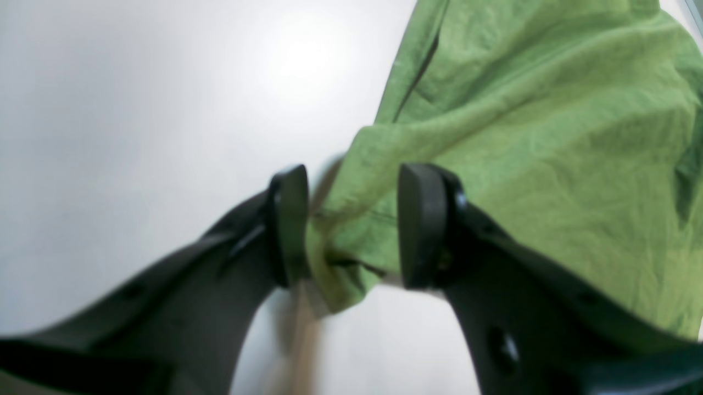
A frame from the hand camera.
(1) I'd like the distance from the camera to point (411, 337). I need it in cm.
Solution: 18.4cm
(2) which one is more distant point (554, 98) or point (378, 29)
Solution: point (554, 98)
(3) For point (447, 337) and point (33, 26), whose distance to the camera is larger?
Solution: point (447, 337)
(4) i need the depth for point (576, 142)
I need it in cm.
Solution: 23.9cm
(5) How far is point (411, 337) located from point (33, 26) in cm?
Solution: 23.4cm
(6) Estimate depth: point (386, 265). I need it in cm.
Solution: 16.2cm
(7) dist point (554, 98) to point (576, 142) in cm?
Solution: 4.0cm
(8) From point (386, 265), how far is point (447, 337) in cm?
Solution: 7.6cm
